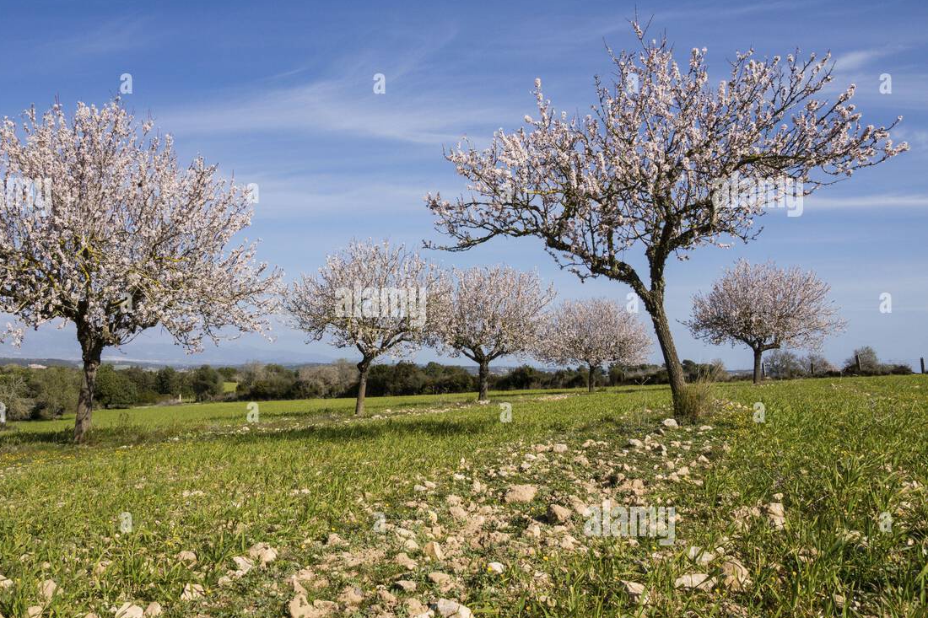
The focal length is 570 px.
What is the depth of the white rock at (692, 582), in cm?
493.4
